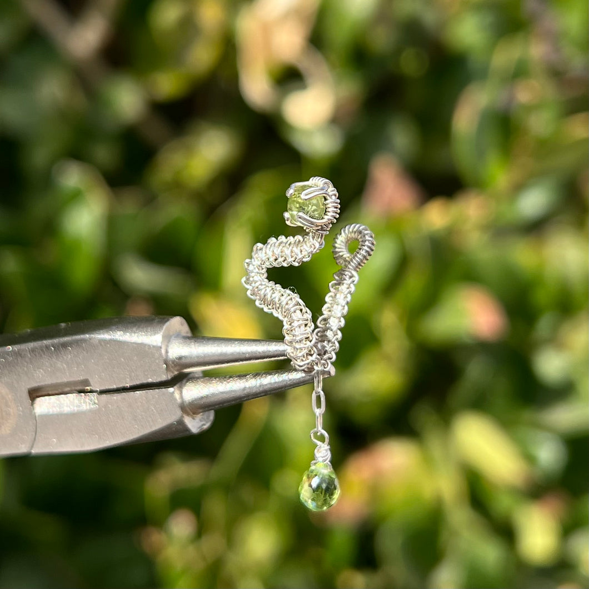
In camera coordinates, the green gemstone seen at (x=319, y=487) has a depth of 0.135 m.
From where the picture was taken, the silver snake-shaped pendant is about 0.132 m away.
The range from the camera to the point at (x=131, y=389) is 0.140 m.
The point at (x=12, y=357) has a depth from the camera of 0.142 m.
The distance between the lens and the point at (x=128, y=409) is 0.139 m.
